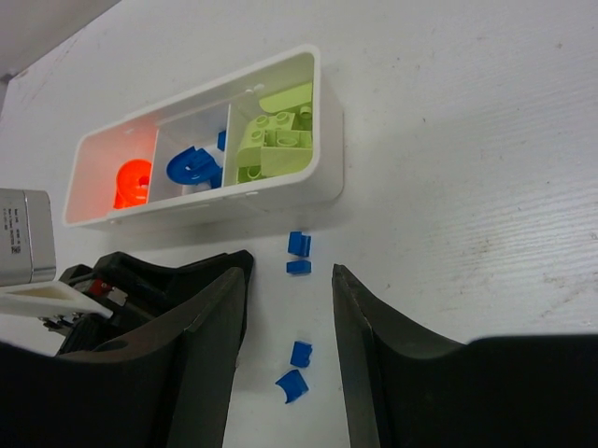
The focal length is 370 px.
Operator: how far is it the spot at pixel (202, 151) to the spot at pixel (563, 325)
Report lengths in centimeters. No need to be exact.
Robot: 28 centimeters
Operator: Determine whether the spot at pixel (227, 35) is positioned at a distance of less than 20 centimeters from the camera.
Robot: nope
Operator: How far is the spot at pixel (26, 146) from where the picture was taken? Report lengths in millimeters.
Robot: 579 millimeters
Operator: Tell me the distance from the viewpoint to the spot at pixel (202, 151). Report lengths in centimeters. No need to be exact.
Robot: 32 centimeters
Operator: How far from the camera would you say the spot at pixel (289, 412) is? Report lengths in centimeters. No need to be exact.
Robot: 25 centimeters
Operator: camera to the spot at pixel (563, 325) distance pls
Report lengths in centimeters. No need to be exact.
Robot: 19 centimeters
